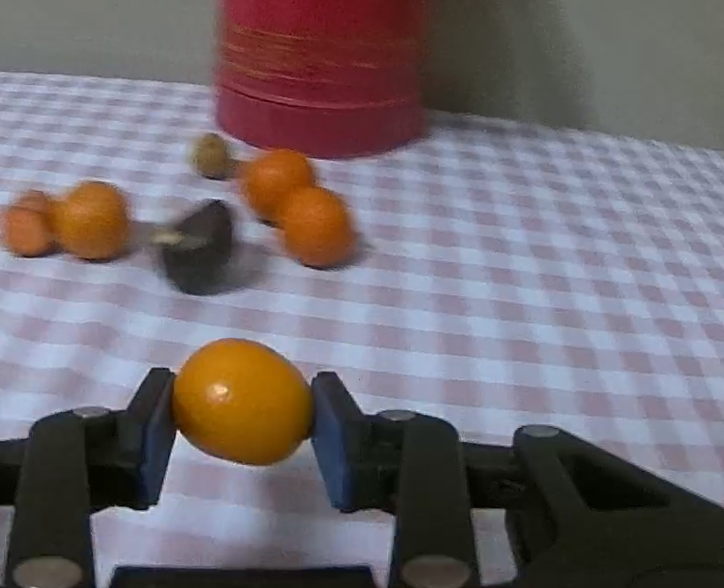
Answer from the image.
Give me the range from the camera to the smooth orange fruit @ [243, 402]. Answer in centimetres. I'd estimate 12.9 cm.
Which is the far one, pixel [511, 374] or pixel [614, 519]? I'd go with pixel [511, 374].
How far is pixel [441, 18] from where the picture was taken (centimetres)? Maybe 50.8 cm.
depth of pixel [369, 216]
Answer in centimetres. About 36.8 cm.
Let me know the depth of pixel [583, 421]. Answer in centimetres. It's about 25.4 cm away.
What's the length of the vector from the smooth orange fruit @ [243, 402] to pixel [511, 374] (centimetres)? My estimate is 16.8 cm.
